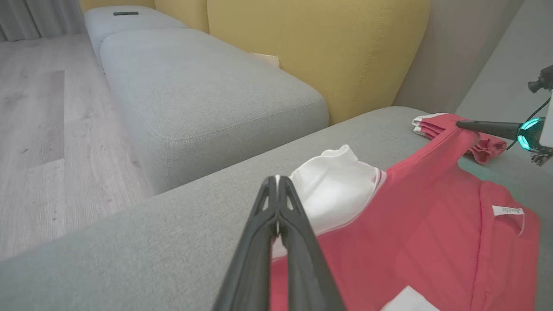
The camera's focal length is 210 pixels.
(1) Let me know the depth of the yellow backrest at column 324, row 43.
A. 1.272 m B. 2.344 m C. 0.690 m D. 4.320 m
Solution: C
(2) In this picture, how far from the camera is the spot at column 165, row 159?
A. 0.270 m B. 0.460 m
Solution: B
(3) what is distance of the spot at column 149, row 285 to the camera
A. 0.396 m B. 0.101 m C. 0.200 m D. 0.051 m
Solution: C
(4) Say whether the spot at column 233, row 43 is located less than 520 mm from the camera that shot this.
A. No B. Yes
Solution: A
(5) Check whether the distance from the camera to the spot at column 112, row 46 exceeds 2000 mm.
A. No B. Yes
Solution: A
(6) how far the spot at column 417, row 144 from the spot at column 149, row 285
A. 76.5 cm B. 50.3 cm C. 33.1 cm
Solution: B
